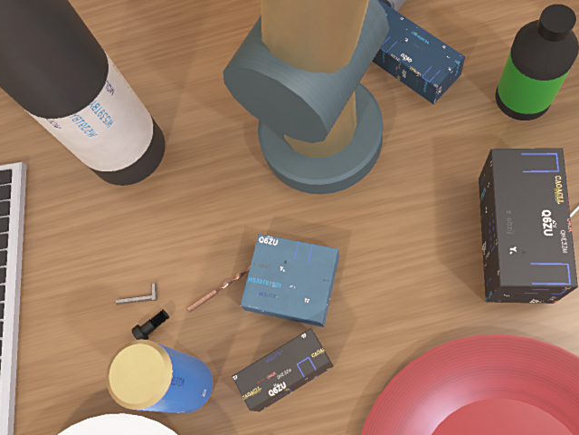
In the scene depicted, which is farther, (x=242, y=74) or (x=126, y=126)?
(x=126, y=126)

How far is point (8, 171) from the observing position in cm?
68.4

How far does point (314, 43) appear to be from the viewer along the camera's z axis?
1.380 ft

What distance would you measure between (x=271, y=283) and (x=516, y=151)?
260mm

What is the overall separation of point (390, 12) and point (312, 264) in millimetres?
294

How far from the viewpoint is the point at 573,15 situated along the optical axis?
20.59 inches

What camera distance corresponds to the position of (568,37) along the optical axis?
53.6 cm

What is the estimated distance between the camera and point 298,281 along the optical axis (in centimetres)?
58.7

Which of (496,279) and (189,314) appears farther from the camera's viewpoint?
(189,314)

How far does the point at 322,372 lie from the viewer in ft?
1.878

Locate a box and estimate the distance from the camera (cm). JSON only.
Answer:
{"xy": [526, 227], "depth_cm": 52.9}

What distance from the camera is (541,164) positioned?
545 mm

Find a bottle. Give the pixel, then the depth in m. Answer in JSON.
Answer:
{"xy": [537, 63], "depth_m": 0.550}

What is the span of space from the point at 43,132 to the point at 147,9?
0.197 m

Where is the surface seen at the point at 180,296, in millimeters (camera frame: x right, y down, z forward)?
(-112, 82, 627)

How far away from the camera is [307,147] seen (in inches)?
23.52

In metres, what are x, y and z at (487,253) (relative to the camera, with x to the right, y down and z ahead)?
(0.189, 0.034, 0.575)

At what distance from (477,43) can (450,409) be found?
1.301 feet
